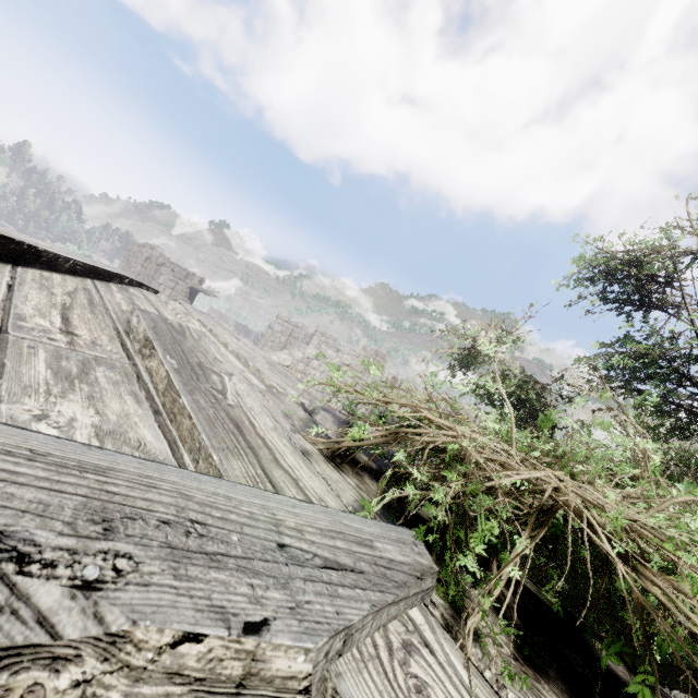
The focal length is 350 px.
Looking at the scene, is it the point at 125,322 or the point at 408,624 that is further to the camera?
the point at 125,322

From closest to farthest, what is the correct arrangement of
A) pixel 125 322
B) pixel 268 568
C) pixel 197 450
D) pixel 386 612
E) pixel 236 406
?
pixel 268 568, pixel 386 612, pixel 197 450, pixel 236 406, pixel 125 322

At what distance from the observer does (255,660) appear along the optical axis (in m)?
0.69

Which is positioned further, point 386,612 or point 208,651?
point 386,612

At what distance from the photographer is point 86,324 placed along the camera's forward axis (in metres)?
2.34

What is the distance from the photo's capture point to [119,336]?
2.44 meters

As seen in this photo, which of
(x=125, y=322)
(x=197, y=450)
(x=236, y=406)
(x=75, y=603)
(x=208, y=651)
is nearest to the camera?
(x=75, y=603)

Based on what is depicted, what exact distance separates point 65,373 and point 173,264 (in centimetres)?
3212

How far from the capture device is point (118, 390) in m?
1.69

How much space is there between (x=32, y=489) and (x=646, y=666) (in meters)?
1.72

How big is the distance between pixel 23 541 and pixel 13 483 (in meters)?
0.18

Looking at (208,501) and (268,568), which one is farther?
(208,501)

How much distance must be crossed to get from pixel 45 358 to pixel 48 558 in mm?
1374

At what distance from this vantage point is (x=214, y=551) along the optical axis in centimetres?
85

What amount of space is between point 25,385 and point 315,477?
1227mm

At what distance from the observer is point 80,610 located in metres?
0.59

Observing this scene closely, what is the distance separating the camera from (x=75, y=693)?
580mm

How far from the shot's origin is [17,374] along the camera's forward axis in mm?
1407

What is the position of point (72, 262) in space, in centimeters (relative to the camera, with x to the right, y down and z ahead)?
(-267, -84, 337)

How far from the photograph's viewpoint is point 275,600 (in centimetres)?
80

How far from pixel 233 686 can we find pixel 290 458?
989mm

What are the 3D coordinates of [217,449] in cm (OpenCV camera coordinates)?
(-52, 40, 138)

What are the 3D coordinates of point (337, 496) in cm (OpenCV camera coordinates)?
(-5, 67, 157)
